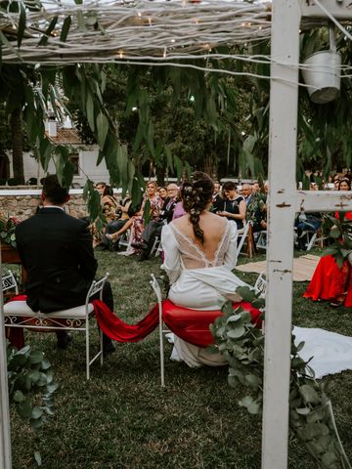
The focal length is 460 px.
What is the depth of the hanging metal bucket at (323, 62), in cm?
159.8
